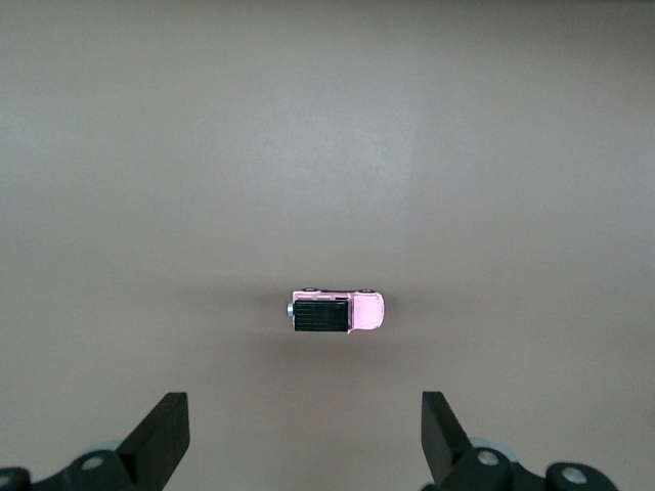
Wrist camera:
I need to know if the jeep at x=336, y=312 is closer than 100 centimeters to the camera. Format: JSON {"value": true}
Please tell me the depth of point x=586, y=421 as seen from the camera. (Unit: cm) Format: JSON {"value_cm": 58.1}
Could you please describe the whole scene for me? The photo looks down on a plain greyish surface with a small pink toy vehicle that has a black roof. The vehicle lies sideways across the view, with its pink hood pointing to the right. Two dark gripper fingers reach in from the bottom left and bottom right, and nothing is held between them.
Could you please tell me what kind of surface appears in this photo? A plain, smooth greyish surface
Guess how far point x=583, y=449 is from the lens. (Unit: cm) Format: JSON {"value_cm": 58.5}
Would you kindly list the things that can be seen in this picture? A pink and black toy vehicle and the two dark fingers of a gripper are in view.
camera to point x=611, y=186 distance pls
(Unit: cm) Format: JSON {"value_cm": 54.6}
